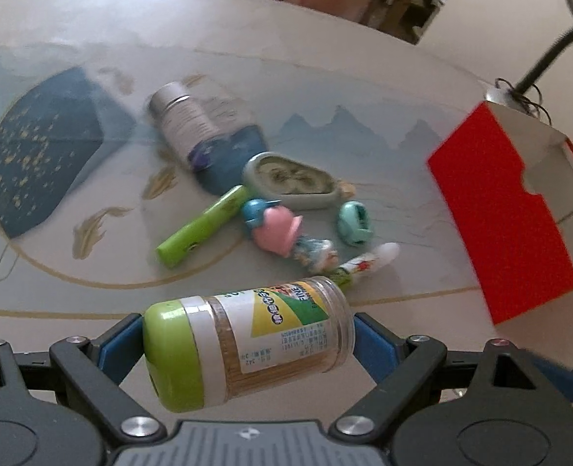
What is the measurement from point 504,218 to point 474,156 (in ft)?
0.237

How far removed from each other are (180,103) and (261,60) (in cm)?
17.0

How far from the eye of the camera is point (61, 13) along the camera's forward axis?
317mm

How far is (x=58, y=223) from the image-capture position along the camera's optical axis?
21.4 centimetres

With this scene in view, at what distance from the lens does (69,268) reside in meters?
0.204

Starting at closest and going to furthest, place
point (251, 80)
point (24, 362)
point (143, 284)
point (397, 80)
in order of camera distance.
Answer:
point (24, 362), point (143, 284), point (251, 80), point (397, 80)

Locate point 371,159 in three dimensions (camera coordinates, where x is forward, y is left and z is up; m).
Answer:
(0.367, -0.089, 0.076)

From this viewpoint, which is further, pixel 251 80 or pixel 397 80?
pixel 397 80

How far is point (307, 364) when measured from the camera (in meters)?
0.127

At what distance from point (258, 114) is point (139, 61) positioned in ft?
0.444

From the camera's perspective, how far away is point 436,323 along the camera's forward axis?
297 mm

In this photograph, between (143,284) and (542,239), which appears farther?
(542,239)

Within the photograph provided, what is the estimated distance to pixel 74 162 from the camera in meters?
0.241

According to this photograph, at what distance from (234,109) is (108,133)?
12.1 centimetres

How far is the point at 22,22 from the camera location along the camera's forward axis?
29.0 centimetres

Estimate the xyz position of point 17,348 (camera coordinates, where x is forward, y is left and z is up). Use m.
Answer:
(0.167, 0.159, -0.071)

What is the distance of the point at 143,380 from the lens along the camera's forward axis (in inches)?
7.56

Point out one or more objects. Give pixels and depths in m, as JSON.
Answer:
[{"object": "table", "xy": [8, 321], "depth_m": 0.171}, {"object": "toothpick jar", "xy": [247, 345], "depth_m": 0.117}]
